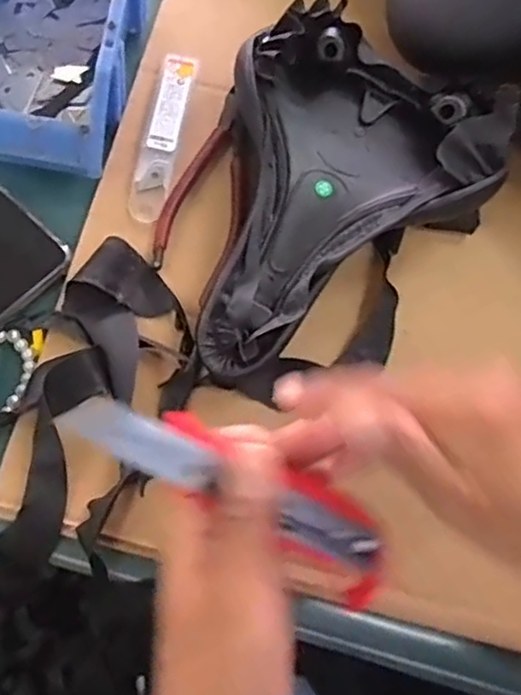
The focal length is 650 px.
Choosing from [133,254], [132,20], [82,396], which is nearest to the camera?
[82,396]

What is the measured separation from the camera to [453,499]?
0.824ft

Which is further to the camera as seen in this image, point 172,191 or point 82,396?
point 172,191

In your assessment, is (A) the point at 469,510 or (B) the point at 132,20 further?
(B) the point at 132,20

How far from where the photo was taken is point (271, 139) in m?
0.38

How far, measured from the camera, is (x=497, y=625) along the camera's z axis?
1.217 ft

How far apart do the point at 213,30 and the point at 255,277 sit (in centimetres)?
23.4

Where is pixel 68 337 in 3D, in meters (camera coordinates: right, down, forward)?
(-0.111, -0.007, 0.365)

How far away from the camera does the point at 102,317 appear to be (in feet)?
1.21

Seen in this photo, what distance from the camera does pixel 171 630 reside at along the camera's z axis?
0.26 m

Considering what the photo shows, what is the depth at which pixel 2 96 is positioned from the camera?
0.42 meters

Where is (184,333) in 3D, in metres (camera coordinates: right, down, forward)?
(-0.046, -0.010, 0.376)

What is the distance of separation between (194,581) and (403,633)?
15.4 cm

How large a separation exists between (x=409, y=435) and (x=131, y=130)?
0.28 metres

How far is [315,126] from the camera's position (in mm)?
399

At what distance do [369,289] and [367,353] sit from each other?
4.1 cm

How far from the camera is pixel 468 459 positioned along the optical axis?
25.1cm

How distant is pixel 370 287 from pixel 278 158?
98 millimetres

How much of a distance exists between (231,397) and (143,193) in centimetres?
14.3

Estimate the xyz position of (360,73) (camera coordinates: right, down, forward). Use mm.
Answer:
(63, -179, 411)

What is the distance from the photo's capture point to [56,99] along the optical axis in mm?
423

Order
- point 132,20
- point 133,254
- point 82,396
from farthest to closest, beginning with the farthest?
point 132,20
point 133,254
point 82,396

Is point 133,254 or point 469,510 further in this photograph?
point 133,254
